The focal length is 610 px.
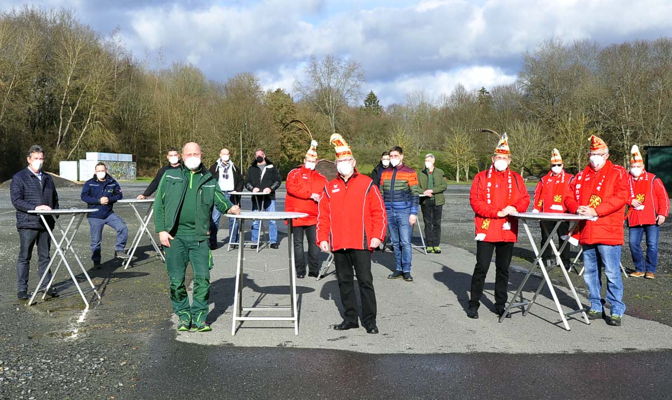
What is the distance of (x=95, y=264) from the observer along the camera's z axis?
10562 mm

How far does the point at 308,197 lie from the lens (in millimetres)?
9734

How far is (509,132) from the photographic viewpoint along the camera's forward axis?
64250 millimetres

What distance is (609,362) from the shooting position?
5293 millimetres

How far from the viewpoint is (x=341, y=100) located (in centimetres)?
7638

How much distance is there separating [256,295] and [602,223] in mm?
4438

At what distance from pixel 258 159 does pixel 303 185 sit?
337 cm

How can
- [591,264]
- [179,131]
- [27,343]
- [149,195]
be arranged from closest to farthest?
[27,343] < [591,264] < [149,195] < [179,131]

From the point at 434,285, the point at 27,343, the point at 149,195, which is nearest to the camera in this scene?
the point at 27,343

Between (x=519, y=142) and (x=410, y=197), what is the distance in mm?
53757

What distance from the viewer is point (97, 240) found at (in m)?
10.7

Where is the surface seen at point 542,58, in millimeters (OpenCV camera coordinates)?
(22313, -15319, 65812)

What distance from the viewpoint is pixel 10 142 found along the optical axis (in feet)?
179

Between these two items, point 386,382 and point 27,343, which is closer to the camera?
point 386,382

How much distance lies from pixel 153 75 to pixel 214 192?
73426 millimetres

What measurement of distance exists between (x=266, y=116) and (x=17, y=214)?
2202 inches

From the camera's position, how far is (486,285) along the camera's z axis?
29.6 ft

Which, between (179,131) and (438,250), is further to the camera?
(179,131)

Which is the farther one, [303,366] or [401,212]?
[401,212]

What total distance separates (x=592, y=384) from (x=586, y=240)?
2.44 metres

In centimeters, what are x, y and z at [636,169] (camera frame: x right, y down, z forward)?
(498, -50, 1009)

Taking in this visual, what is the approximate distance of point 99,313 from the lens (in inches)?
285

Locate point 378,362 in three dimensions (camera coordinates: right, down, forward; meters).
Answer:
(0.37, 1.42, 5.34)
